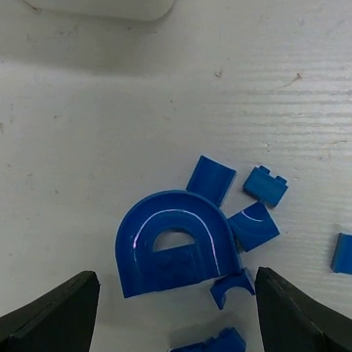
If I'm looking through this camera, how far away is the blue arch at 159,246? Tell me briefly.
Approximately 17.0 cm.
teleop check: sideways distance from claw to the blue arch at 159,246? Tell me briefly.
0.8 cm to the left, roughly.
